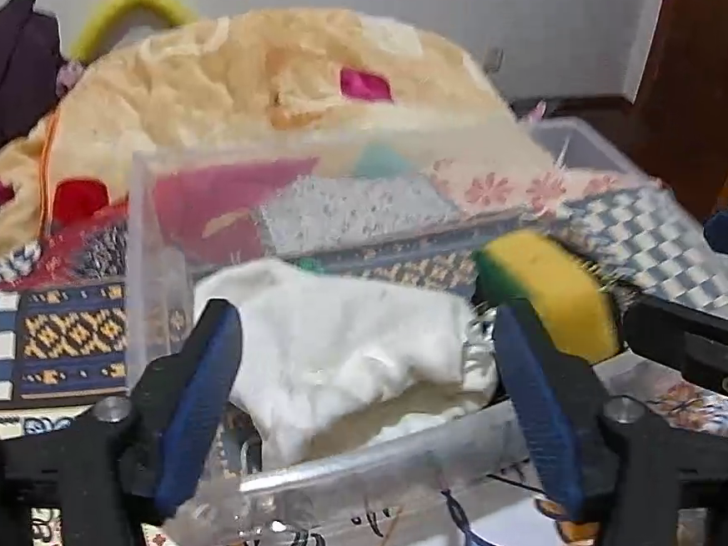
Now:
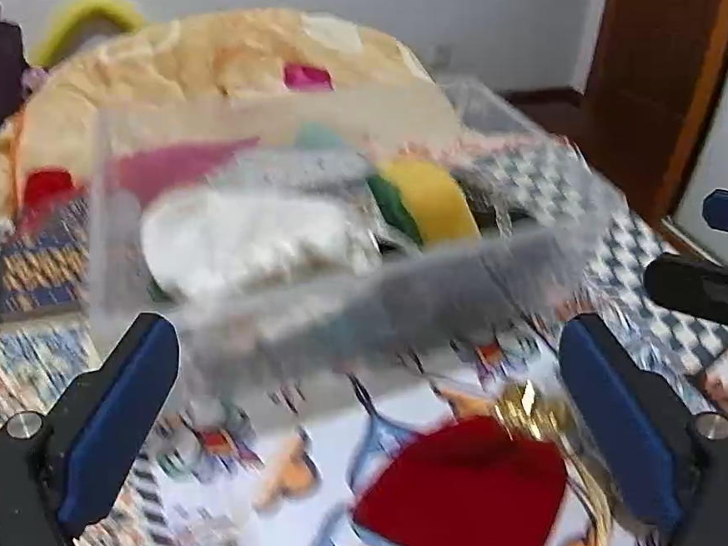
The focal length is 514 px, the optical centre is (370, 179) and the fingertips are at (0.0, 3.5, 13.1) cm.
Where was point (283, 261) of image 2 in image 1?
[385, 387]
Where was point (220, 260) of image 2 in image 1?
[303, 379]
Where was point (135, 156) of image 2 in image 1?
[178, 176]
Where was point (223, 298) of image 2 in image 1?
[307, 437]
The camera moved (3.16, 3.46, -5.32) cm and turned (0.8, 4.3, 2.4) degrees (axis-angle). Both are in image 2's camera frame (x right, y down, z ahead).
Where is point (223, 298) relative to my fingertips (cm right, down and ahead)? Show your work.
In image 1: (307, 437)
Lens distortion: too large to triangulate
Depth by eye ~ 17.3 cm
Right of the camera ~ -5.2 cm
Down from the camera ~ 4.2 cm
Offset = (right, down, depth) - fingertips = (-5.2, 4.2, 17.3) - (0.0, 3.5, 13.1) = (-5.2, 0.7, 4.2) cm
Would closing now pinch that exact spot? no
